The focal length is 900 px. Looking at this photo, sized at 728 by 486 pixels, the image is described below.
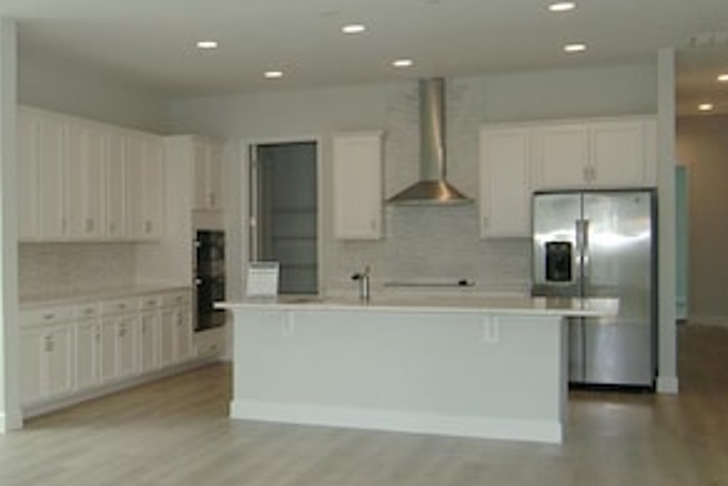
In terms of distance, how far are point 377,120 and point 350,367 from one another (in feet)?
11.3

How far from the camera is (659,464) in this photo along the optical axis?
18.5 feet

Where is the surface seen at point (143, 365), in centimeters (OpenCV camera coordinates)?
(-199, 110, 796)

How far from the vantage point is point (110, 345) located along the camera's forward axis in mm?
7429

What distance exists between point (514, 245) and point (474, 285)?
21.0 inches

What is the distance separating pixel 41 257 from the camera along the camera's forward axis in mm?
7357

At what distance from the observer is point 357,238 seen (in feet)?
29.8

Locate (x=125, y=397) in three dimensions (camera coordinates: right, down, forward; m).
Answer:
(-2.01, 1.30, 7.45)

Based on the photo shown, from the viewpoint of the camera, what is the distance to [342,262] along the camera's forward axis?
9.30 m

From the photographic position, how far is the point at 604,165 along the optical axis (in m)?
8.25

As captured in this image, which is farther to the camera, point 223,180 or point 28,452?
point 223,180

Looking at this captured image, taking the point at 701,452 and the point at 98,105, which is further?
the point at 98,105

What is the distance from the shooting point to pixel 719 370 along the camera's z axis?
930 centimetres

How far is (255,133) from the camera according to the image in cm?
954

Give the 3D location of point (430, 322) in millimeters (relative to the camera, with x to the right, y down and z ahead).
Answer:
(431, 540, 6339)

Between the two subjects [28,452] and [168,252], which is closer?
[28,452]

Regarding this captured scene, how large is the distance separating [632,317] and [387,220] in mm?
2435

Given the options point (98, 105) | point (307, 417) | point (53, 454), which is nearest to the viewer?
point (53, 454)

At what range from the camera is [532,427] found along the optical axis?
20.2 feet

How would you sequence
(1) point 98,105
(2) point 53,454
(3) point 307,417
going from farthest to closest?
(1) point 98,105 → (3) point 307,417 → (2) point 53,454

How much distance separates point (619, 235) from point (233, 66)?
365 cm

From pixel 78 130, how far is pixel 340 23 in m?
2.51

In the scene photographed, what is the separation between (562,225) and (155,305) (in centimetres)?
369
